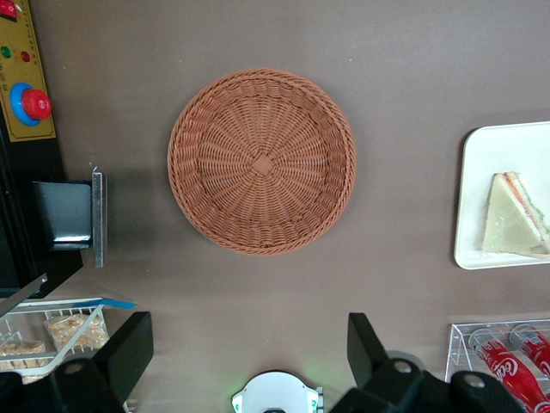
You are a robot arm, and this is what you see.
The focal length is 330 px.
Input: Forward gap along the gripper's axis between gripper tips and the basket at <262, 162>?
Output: 0.411 metres
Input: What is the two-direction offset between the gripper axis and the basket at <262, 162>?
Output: 0.010 metres left; 0.067 metres up
